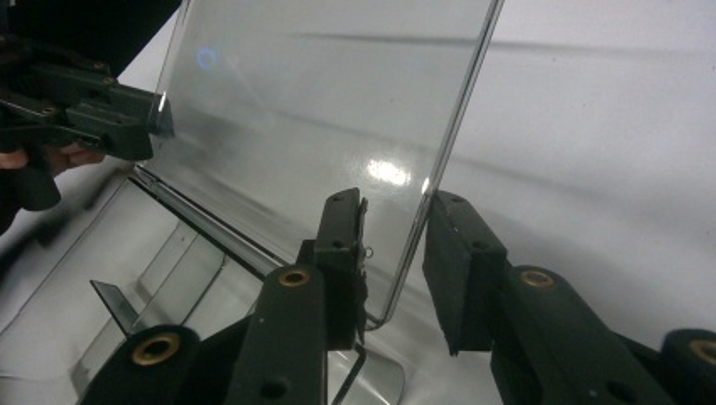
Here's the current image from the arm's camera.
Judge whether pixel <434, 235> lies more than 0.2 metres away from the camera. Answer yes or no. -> No
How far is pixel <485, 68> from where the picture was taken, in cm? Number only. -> 18.6
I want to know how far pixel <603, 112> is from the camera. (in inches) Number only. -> 5.8
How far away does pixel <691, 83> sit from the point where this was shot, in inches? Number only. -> 5.4
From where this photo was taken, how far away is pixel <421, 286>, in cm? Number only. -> 14.6
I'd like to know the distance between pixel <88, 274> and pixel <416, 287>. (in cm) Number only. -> 24.1
